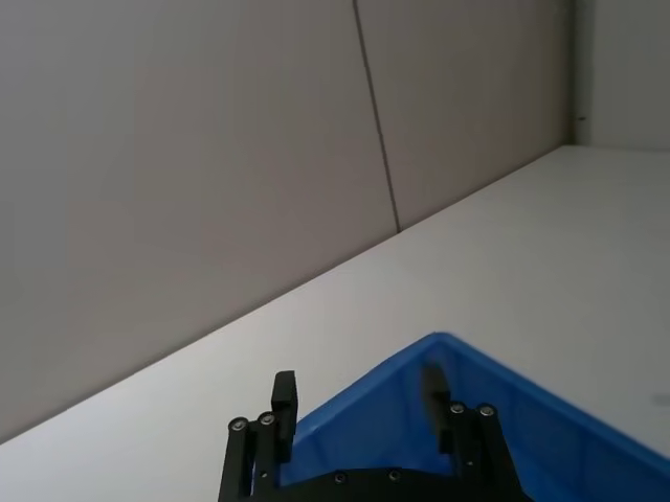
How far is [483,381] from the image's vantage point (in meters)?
0.273

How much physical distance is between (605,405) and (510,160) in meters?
0.520

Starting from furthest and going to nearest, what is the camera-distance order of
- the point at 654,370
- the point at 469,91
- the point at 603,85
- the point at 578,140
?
the point at 578,140, the point at 603,85, the point at 469,91, the point at 654,370

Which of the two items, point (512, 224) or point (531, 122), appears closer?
point (512, 224)

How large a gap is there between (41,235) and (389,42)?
0.457 meters

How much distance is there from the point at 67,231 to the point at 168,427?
205 millimetres

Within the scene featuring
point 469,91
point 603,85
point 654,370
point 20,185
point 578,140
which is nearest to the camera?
point 654,370

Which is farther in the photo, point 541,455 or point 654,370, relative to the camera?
point 654,370

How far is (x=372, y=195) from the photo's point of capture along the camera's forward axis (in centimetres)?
58.4

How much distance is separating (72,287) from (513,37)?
0.705 metres

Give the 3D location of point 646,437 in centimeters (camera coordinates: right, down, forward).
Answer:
(20.5, 12.8, 27.1)

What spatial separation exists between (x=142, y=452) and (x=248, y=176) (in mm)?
292

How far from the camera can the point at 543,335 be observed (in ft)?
1.226

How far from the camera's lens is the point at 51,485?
1.097ft

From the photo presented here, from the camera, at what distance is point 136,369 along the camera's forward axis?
453 mm

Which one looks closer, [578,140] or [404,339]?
[404,339]

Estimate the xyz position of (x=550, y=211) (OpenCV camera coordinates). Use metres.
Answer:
(0.301, -0.046, 0.579)

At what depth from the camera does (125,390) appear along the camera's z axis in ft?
1.394

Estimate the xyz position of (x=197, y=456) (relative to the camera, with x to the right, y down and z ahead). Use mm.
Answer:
(-113, 172, 332)

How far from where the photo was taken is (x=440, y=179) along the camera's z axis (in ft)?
2.134

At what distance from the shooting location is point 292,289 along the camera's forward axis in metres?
0.547

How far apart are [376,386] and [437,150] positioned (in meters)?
0.450

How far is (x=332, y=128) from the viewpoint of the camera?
52.1cm
